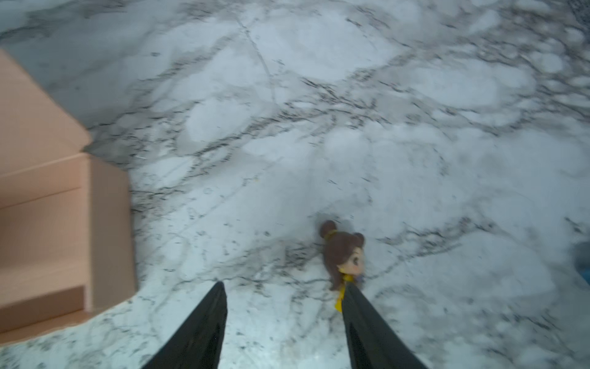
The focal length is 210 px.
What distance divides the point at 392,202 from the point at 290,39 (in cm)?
19.7

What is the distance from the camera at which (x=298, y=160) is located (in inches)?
7.93

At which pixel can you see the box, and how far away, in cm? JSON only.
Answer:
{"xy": [48, 223], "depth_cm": 19.2}

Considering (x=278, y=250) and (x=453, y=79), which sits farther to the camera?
(x=453, y=79)

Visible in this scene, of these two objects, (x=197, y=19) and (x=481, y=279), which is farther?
(x=197, y=19)

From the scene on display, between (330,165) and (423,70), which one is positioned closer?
(330,165)

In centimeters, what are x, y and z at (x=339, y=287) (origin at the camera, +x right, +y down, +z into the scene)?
(4.0, 7.9, 16.0)

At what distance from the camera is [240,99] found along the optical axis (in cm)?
21.9

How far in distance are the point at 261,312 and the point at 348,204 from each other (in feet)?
0.378

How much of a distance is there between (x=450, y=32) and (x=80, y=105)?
0.418 metres

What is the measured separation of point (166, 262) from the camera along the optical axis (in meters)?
0.182

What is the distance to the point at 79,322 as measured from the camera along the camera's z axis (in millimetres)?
136

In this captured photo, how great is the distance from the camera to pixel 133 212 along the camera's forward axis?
0.194m

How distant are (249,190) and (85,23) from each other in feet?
0.917

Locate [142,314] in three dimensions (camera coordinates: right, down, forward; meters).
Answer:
(-0.122, 0.106, 0.173)

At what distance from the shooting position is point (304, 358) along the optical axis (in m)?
0.164

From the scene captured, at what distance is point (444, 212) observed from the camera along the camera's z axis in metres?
0.187

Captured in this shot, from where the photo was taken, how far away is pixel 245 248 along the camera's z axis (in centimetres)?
18.4
